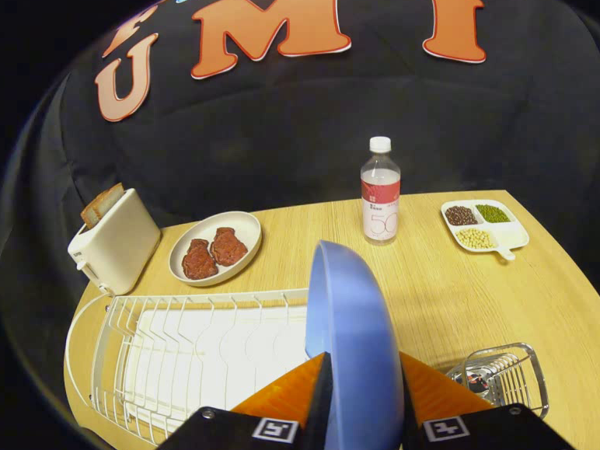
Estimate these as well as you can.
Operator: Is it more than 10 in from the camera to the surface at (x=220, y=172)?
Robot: yes
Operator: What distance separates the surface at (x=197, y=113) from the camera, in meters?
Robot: about 0.492 m
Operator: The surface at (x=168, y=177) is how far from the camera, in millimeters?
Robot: about 609 mm
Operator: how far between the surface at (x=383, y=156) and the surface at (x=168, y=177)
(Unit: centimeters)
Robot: about 55.1 cm
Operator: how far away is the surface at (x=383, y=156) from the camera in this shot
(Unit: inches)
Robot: about 12.6 in
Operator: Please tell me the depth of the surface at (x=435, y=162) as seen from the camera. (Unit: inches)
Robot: about 19.7 in
